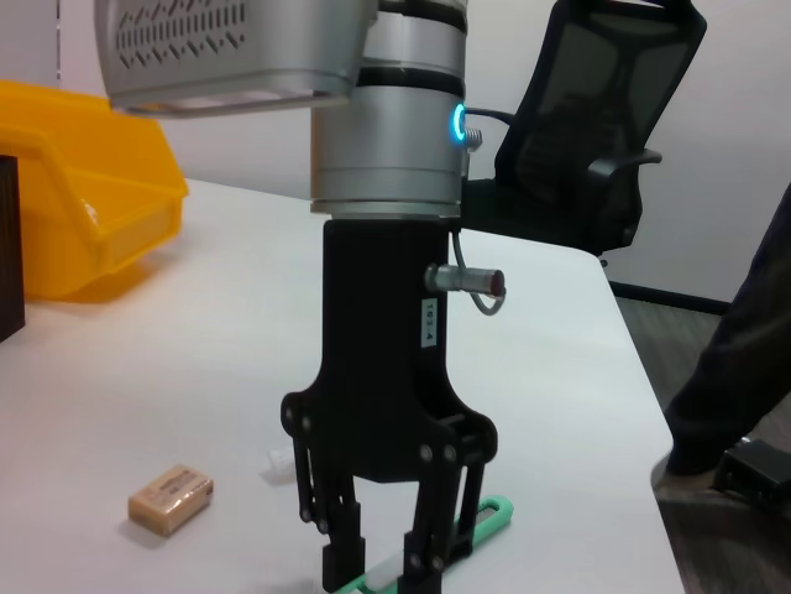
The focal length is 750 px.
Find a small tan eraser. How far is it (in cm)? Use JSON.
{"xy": [179, 494], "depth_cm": 33.2}
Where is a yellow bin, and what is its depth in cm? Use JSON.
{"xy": [103, 188], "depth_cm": 60.5}
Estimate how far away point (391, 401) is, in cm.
25.2
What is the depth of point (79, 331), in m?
0.489
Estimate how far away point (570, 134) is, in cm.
223.3
